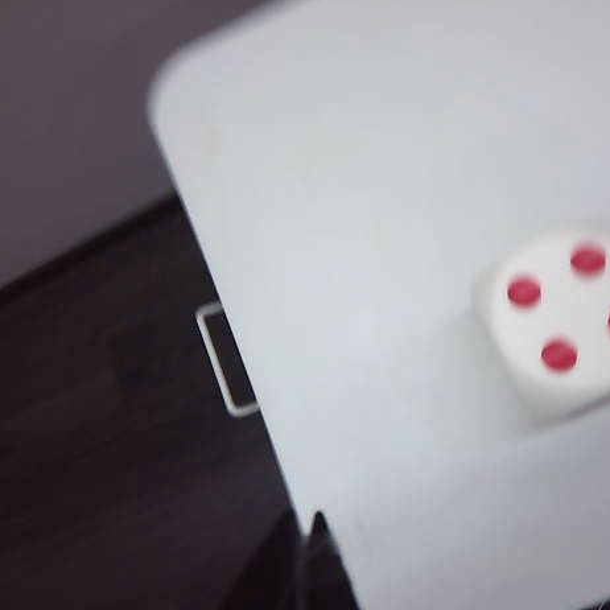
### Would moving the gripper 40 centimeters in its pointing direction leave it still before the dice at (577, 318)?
Nope

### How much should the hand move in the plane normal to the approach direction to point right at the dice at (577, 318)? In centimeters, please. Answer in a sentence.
The alignment correction needed for the dice at (577, 318) in the gripper's own frame is 10.6 centimeters to the right and 6.1 centimeters down.

